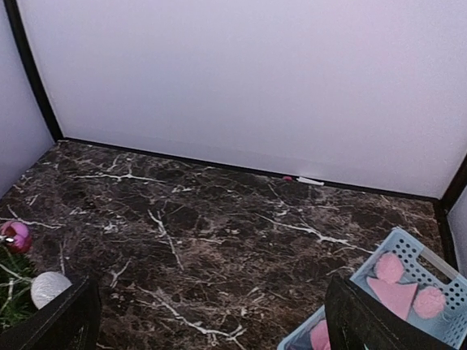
Q: Reading this photo left to right like a line of text, which comes first, the white textured ball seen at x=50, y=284 or the pink bauble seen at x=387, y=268?
A: the white textured ball
Q: If the wrist camera were aimed at the white textured ball, which way should it pan to aim at the pink bauble, left or right?
A: right
